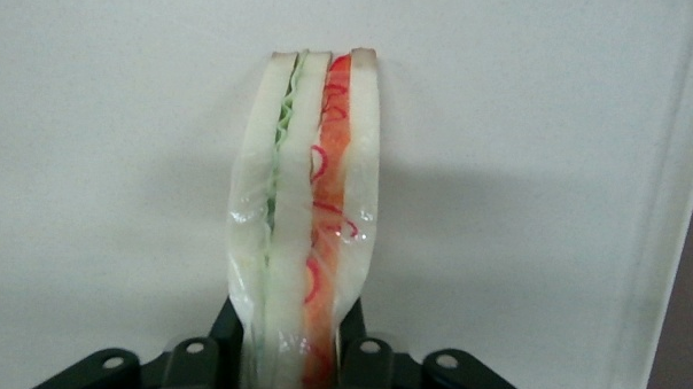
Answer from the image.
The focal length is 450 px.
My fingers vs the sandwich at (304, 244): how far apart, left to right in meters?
Right 0.004 m.
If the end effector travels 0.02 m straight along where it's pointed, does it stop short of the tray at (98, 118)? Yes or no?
Yes.
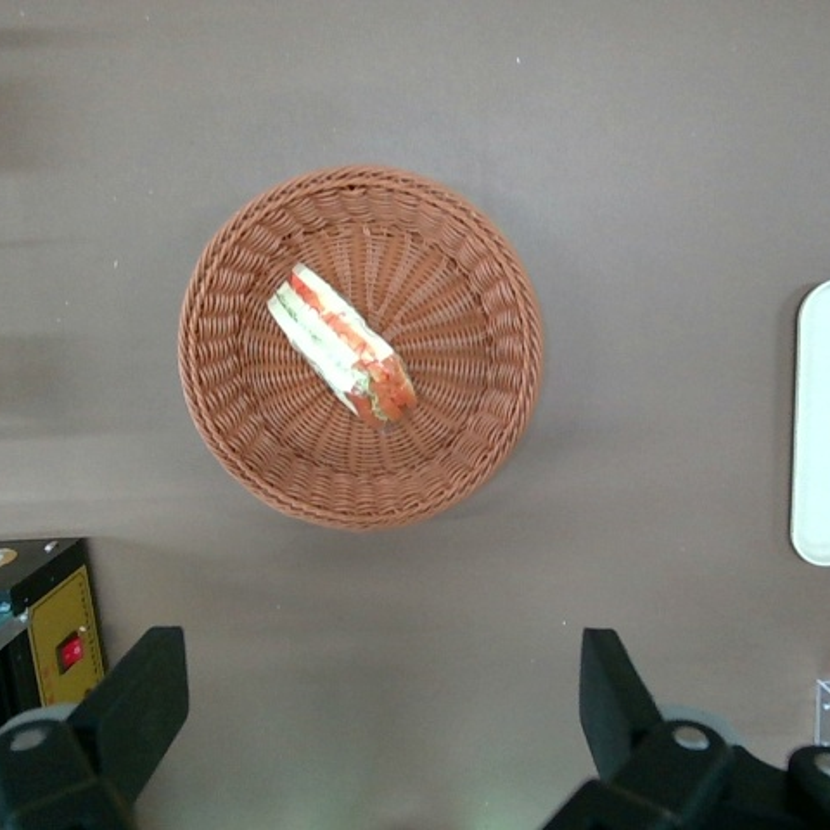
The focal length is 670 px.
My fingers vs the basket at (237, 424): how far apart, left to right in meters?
Left 0.157 m.
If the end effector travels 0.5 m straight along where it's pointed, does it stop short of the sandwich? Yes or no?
No.
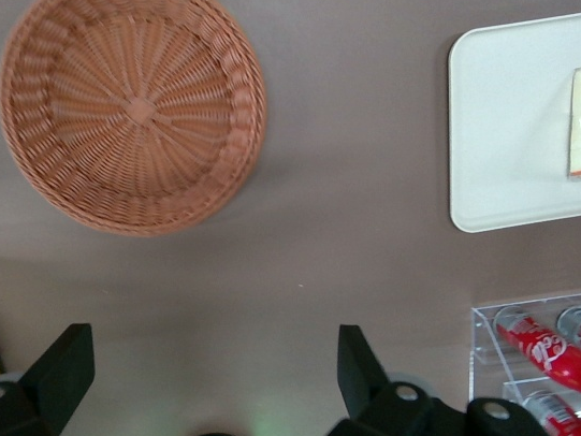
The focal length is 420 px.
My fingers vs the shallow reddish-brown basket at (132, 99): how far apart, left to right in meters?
Left 0.126 m.
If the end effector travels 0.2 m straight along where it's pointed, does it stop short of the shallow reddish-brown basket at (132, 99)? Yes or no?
Yes.
